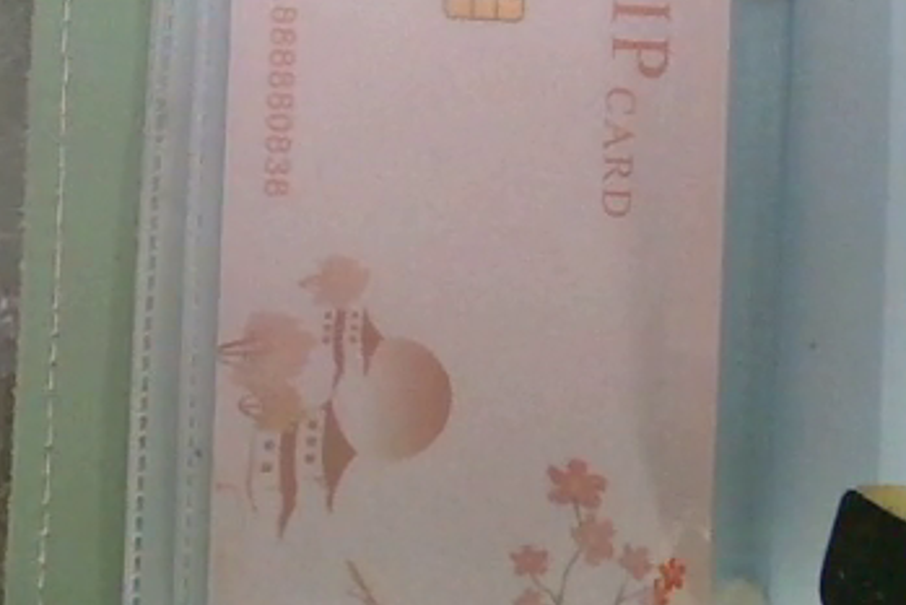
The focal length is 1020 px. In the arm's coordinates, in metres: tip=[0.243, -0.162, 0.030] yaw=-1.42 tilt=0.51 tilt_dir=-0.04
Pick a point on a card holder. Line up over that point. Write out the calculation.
Card holder: pixel (84, 320)
Spot straight below the gripper: (310, 505)
Gap right in the picture ~ -0.023 m
Gap up in the picture ~ 0.019 m
Picture right, in the arm's axes = (cos(yaw), sin(yaw)) = (cos(-1.42), sin(-1.42)) = (0.150, -0.989)
Picture up, in the arm's axes = (-sin(yaw), cos(yaw)) = (0.989, 0.150)
Move = gap right * picture right + gap up * picture up = -0.023 * (0.150, -0.989) + 0.019 * (0.989, 0.150) = (0.015, 0.026) m
Target = tip + move = (0.243, -0.162) + (0.015, 0.026) = (0.258, -0.136) m
Distance to move = sqrt(0.015**2 + 0.026**2) = 0.030 m
Already lined up (within 0.02 m)? 0.030 >= 0.02, so no
